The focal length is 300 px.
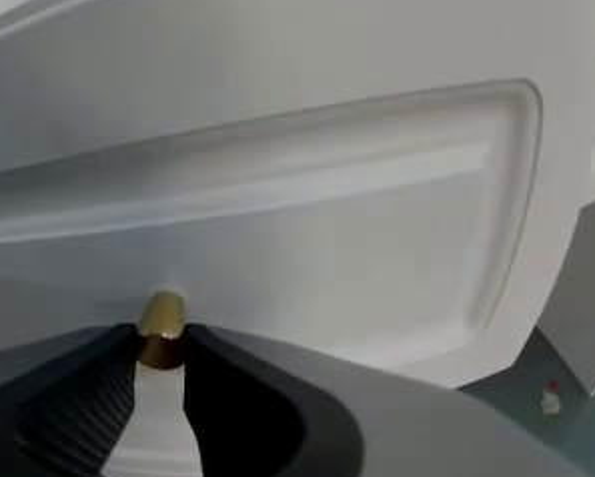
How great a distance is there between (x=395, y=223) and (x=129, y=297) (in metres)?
0.114

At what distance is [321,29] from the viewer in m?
0.084

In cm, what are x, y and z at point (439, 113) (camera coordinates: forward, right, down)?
(12.1, 6.0, -4.7)

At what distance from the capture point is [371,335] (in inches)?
6.34

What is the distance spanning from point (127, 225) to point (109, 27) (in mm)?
71

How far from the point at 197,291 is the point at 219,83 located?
8.1 centimetres

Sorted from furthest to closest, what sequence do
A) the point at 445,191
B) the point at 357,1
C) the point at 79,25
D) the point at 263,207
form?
1. the point at 445,191
2. the point at 263,207
3. the point at 357,1
4. the point at 79,25

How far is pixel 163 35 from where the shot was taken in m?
0.071

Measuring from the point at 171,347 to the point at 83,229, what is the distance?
0.056 m

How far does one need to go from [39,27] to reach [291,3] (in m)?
0.082

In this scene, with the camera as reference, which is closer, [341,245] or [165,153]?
[165,153]

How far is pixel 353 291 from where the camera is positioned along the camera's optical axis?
0.142 metres

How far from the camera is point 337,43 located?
88 millimetres

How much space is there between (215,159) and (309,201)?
0.039m

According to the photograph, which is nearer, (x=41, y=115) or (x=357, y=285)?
(x=41, y=115)

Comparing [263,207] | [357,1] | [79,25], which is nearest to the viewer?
[79,25]

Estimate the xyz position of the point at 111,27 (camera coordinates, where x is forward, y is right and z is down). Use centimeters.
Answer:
(6.5, -5.2, -6.4)

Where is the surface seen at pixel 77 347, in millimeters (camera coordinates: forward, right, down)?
(71, -59, 35)

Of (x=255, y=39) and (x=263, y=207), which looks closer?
(x=255, y=39)

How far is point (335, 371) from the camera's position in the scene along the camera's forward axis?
0.274 ft

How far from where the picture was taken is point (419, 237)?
141 millimetres

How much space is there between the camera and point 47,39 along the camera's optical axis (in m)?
0.059

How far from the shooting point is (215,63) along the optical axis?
0.266ft
